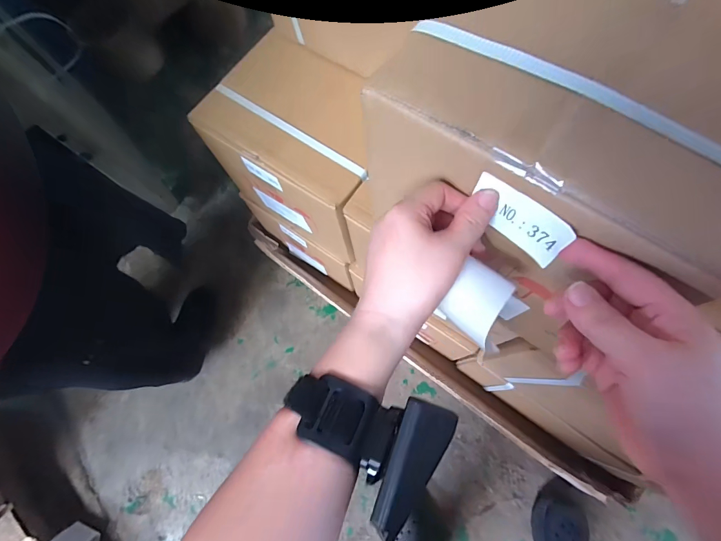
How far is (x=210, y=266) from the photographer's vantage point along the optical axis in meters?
1.090

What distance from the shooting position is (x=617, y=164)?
21.7 centimetres

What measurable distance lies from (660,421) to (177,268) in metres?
0.898

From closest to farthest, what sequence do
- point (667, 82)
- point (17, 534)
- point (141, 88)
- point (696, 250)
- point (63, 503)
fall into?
point (696, 250)
point (667, 82)
point (17, 534)
point (63, 503)
point (141, 88)

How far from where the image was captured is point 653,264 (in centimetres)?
20.8

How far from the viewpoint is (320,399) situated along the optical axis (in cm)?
19.8

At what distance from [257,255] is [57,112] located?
1.829 ft

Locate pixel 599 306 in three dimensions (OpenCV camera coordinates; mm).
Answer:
(131, 20, 205)

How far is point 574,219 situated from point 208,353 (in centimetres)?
104.1

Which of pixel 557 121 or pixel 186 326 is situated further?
pixel 186 326

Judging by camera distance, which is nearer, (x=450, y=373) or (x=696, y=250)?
(x=696, y=250)

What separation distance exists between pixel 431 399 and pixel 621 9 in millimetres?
904

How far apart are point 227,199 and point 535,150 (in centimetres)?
103.0

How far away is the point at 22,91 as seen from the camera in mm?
635

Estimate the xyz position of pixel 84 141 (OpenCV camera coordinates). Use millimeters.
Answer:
(-598, -278, 805)

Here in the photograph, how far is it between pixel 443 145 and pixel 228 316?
0.978m

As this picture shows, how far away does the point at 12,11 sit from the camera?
0.892 meters

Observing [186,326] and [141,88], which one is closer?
[186,326]

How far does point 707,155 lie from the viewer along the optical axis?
0.696 ft

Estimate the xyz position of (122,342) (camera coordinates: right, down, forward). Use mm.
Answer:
(-477, 144, 744)

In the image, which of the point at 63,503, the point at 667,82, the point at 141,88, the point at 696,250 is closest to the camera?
the point at 696,250

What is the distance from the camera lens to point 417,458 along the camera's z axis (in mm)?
208

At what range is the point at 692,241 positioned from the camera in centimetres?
20.1
